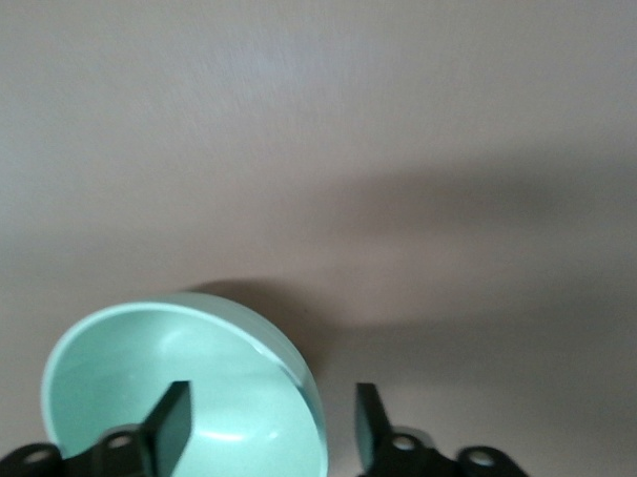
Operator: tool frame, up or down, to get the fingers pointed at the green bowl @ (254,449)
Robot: down
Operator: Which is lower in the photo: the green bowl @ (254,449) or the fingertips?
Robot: the green bowl @ (254,449)
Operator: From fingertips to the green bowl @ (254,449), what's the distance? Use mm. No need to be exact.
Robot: 73
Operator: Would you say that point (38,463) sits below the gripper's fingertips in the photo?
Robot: yes
